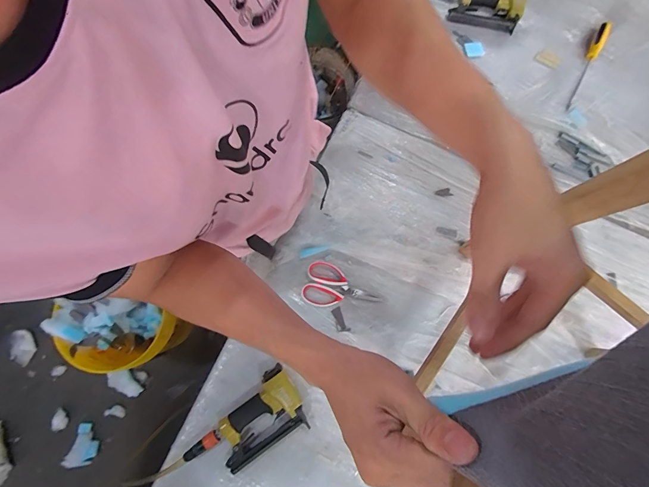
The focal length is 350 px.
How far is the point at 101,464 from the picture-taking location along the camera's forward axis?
1281 millimetres

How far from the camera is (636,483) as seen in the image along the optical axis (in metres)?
0.143

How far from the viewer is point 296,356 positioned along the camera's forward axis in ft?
0.981

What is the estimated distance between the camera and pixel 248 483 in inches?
27.79

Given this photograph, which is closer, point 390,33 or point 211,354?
point 390,33

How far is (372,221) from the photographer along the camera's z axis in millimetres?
817

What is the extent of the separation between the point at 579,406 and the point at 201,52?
288 mm

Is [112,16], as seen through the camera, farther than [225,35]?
No

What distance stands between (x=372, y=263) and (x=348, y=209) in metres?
0.139

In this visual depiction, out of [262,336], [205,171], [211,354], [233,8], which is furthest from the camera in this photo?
[211,354]

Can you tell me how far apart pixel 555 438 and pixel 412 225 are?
653 mm

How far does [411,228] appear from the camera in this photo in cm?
80.6

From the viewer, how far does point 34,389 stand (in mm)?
1297

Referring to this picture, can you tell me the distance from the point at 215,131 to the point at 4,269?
15.4 centimetres

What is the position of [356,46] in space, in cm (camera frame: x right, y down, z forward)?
(3.0, -18.4, 32.4)

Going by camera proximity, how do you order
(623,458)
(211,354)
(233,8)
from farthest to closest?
(211,354) > (233,8) > (623,458)

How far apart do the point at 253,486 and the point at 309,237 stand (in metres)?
0.528

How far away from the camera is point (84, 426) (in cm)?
127.5

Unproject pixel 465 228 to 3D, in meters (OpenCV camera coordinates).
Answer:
(0.337, -0.036, 0.827)

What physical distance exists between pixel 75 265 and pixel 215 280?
0.128 metres

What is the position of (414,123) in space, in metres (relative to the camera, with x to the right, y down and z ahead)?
(0.229, -0.307, 0.889)

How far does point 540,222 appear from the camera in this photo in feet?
0.728

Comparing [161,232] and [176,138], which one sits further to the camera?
[161,232]
